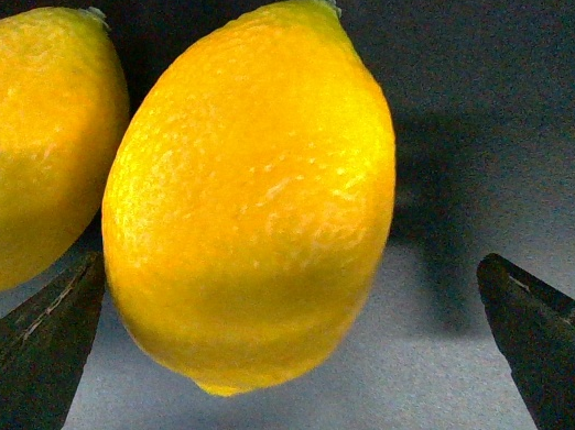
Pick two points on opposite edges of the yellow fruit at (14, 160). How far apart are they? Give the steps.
Actual size ≈ 6.5 cm
Edge pixels: (14, 15), (14, 286)
Size in pixels = 286 − 15 = 271 px
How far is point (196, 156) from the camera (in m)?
0.079
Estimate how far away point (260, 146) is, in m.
0.077
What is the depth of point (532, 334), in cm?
8.4
